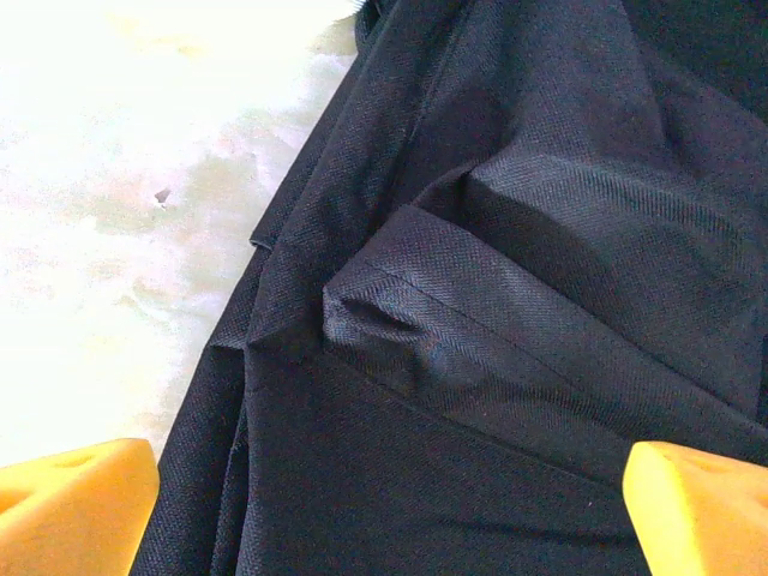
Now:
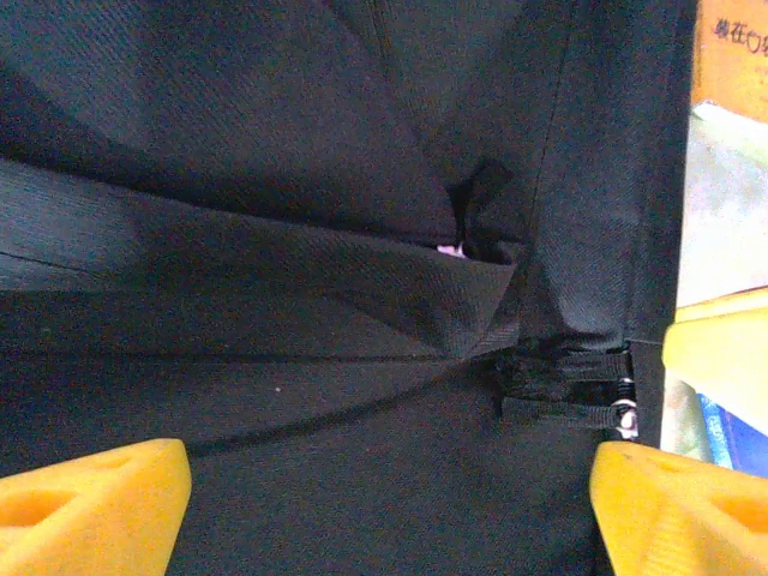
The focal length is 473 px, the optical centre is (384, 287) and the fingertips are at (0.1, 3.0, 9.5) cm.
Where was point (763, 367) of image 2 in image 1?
out of view
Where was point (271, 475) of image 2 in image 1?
[584, 569]
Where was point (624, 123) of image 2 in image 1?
out of view
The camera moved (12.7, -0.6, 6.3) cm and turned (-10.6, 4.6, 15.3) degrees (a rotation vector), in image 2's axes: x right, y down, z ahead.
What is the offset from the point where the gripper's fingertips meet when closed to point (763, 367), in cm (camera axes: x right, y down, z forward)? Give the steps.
Same point in image 1: out of view, so can't triangulate
Depth by eye ≈ 12.4 cm
Right of the camera ≈ 10.1 cm
Down from the camera ≈ 2.1 cm
Offset = (right, down, depth) − fingertips = (10.1, 2.1, 12.4) − (0.1, 3.0, 9.5) = (10.0, -0.9, 2.9) cm
Between the fingers? no
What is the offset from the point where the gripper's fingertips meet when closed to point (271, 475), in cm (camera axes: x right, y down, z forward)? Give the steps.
Same point in image 1: (584, 569)
Lens distortion: small
Corrected for the turn = (584, 569) rotated by (10.6, -4.6, -15.3) degrees = (577, 406)
Disparity in x = 577 − 271 = 306 px
Pixels from centre = 577 − 384 = 193 px
Depth = (focal length × move right − pixels from centre × move ahead) ÷ disparity = (473 × 12.7 − 193 × 6.3) ÷ 306 = (6007.1 − 1215.9) ÷ 306 = 4791.2 ÷ 306 = 15.7 cm
Right of the camera = (x − centre x) × depth ÷ focal length = (271 − 384) × 15.7 ÷ 473 = -3.8 cm
Down from the camera = (y − centre y) × depth ÷ focal length = (475 − 287) × 15.7 ÷ 473 = 6.2 cm
Offset = (right, down, depth) − fingertips = (-3.8, 6.2, 15.7) − (0.1, 3.0, 9.5) = (-3.9, 3.2, 6.2) cm
Between the fingers? no
